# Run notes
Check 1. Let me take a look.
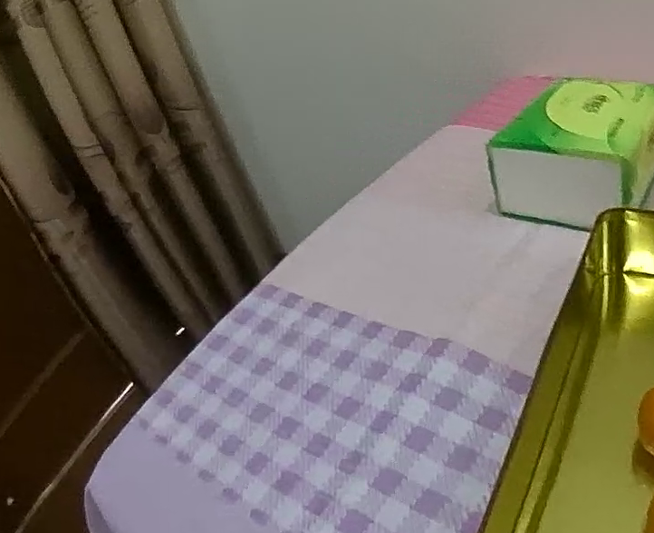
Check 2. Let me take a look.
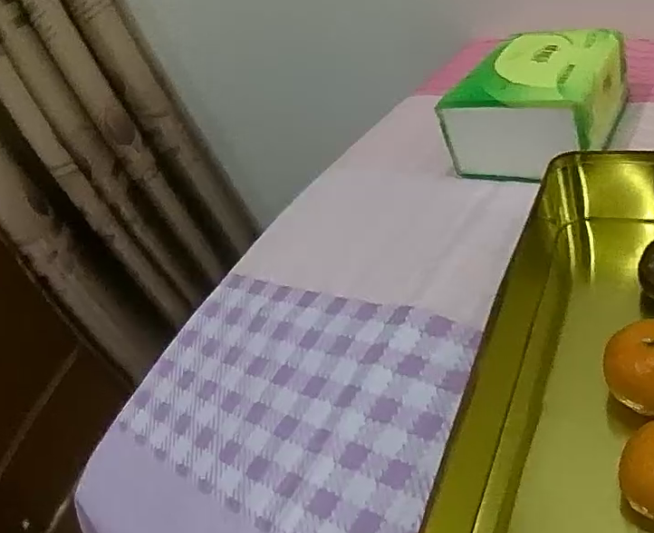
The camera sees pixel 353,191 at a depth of 0.43 m.
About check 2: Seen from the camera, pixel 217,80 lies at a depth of 0.96 m.
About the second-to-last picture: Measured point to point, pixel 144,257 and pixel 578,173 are 0.89 m apart.
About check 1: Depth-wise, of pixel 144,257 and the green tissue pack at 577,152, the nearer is the green tissue pack at 577,152.
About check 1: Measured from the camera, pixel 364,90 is 0.80 m away.
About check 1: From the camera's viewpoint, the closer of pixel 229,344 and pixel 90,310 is pixel 229,344.
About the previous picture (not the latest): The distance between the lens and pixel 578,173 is 0.33 m.
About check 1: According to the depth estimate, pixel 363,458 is 0.27 m from the camera.
